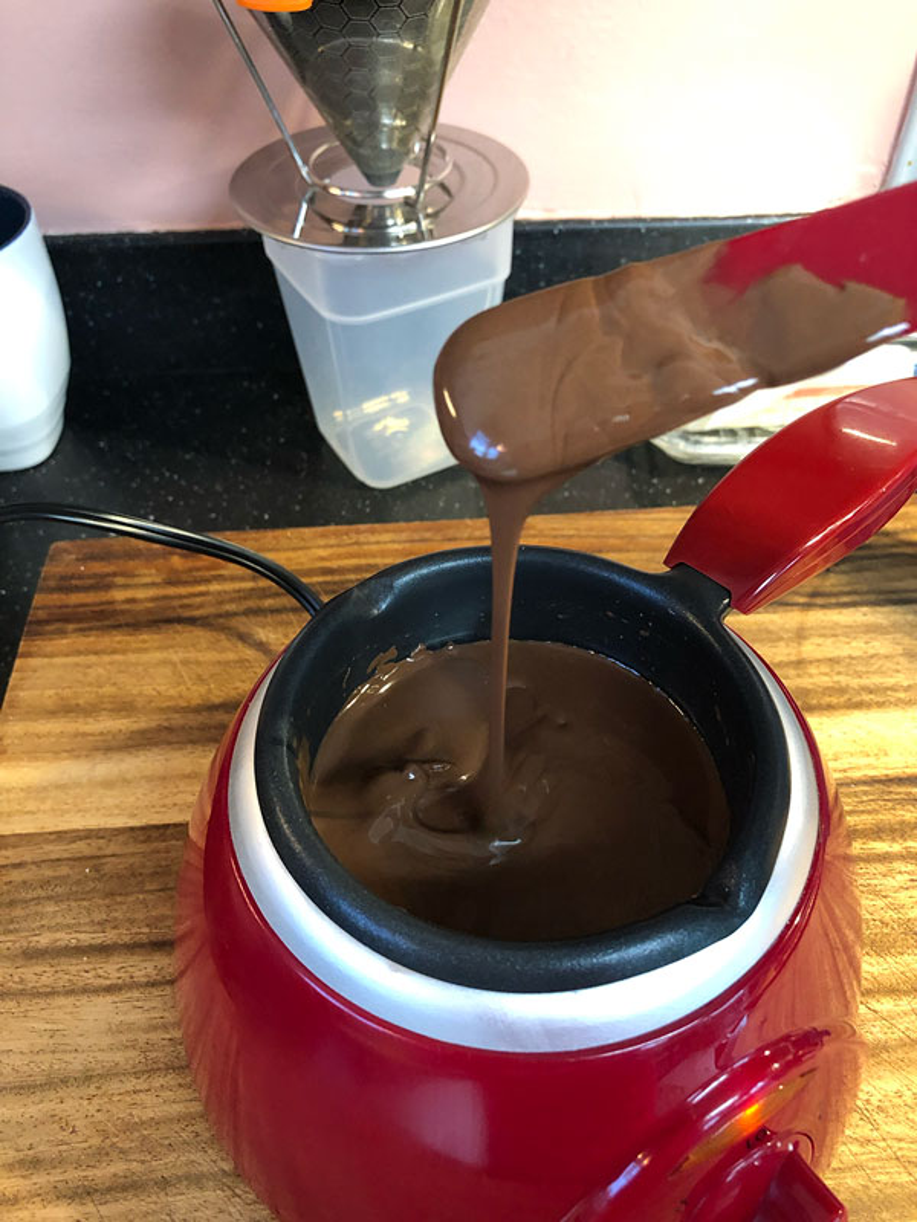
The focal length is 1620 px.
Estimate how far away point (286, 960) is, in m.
0.35
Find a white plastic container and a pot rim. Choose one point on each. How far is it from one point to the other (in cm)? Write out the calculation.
White plastic container: pixel (382, 281), depth: about 57.2 cm
Pot rim: pixel (526, 1010), depth: about 32.9 cm
Difference across the image: about 20.2 cm
Depth difference = 57.2 - 32.9 = 24.3 cm
Total distance = sqrt(difference across the image^2 + depth difference^2) = sqrt(20.2^2 + 24.3^2) = 31.6 cm
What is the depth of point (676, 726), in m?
0.43
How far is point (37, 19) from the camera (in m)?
0.55
